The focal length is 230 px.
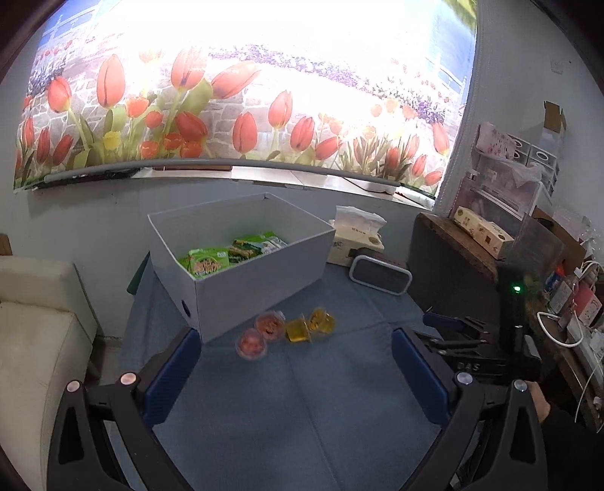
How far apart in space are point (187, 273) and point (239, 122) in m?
0.398

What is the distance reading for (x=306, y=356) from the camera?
0.326 metres

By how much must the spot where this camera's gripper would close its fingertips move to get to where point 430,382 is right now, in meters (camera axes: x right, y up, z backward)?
(0.050, -0.011, 0.062)

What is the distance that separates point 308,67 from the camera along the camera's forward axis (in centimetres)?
41.3

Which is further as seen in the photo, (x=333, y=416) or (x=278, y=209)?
(x=278, y=209)

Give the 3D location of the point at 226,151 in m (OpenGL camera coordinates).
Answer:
(-0.170, 0.260, -0.489)

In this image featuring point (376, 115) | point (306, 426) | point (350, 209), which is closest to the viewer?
point (306, 426)

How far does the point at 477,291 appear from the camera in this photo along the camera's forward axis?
3.553ft

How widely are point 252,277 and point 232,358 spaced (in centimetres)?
11.8

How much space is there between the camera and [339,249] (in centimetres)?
52.9

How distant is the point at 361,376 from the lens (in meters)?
0.310

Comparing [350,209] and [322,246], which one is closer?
[322,246]

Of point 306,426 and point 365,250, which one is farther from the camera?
point 365,250

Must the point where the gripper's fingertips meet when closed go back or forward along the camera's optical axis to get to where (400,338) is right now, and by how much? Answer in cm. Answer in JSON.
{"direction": "back", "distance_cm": 3.2}

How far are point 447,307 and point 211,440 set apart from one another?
155.6cm

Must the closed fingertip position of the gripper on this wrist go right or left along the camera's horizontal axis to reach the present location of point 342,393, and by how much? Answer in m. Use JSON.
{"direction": "right", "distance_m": 0.061}

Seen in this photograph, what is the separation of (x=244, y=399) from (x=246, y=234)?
380 mm

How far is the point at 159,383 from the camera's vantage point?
0.065m

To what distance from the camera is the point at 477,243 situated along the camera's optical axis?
2.146 ft

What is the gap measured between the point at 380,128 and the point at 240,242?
1.696 ft

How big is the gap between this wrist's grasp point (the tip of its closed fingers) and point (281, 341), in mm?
229

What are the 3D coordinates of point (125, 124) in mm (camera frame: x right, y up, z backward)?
(-393, 310, -349)

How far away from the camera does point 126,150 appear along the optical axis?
0.383 m

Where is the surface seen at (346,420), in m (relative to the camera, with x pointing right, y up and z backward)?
(0.063, -0.208, -0.246)

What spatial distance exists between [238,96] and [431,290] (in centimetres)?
126.3

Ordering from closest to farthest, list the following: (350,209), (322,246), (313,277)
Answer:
1. (322,246)
2. (313,277)
3. (350,209)

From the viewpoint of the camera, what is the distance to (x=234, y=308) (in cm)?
31.5
